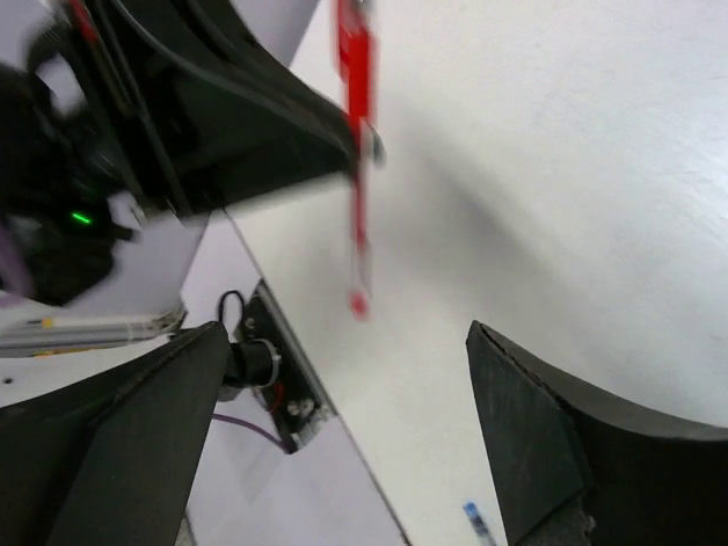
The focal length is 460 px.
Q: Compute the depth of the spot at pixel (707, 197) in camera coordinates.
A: Approximately 29.3 centimeters
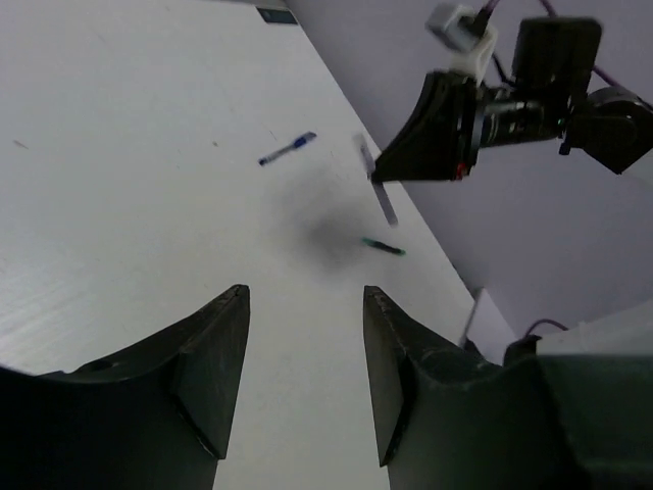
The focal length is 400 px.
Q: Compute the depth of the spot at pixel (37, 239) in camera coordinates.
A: Approximately 31.5 centimeters
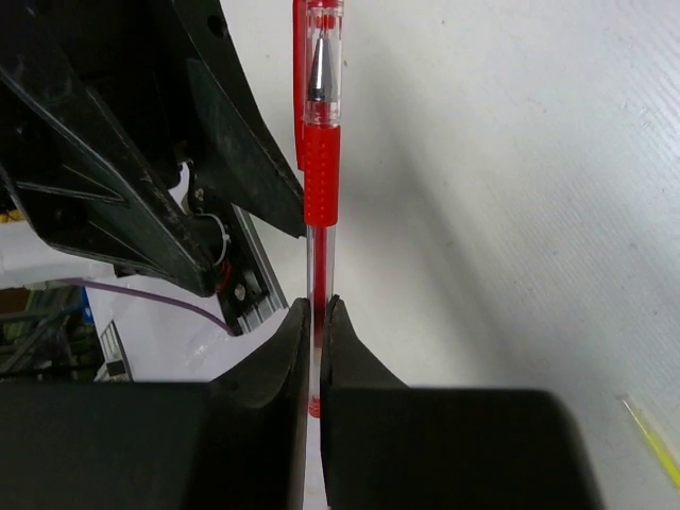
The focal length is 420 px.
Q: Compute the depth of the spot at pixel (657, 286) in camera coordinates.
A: Approximately 24.2 centimeters
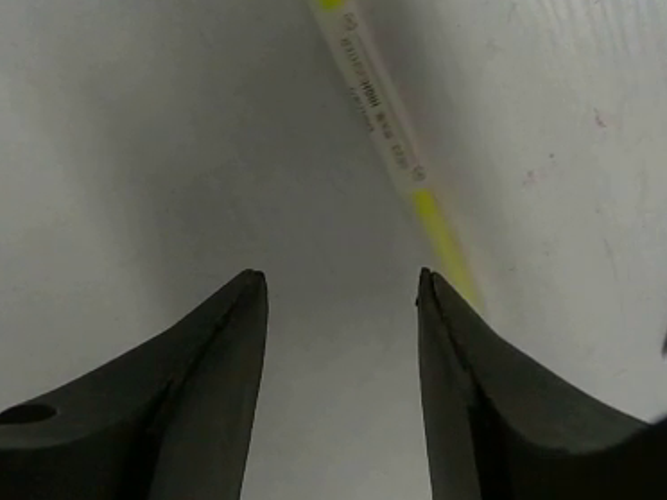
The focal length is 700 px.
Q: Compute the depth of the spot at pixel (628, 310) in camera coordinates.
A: Approximately 19.4 centimeters
